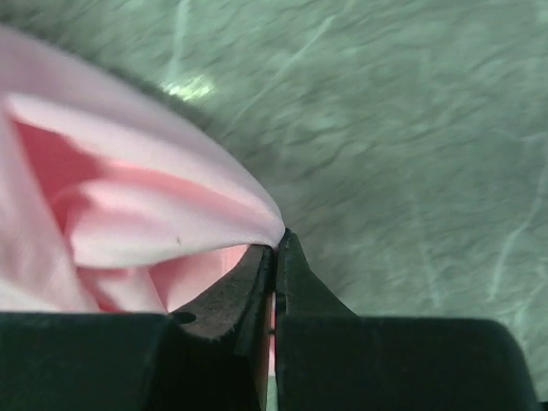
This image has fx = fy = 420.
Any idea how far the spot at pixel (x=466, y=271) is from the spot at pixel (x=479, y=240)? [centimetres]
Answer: 2.1 centimetres
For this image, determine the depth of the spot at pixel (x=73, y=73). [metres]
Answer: 0.201 metres
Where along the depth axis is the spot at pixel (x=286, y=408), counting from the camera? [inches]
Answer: 1.2 inches
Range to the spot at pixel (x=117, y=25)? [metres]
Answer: 0.238 metres
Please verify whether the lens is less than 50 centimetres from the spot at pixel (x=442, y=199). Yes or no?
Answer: Yes
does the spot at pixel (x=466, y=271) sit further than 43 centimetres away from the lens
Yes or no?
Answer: No
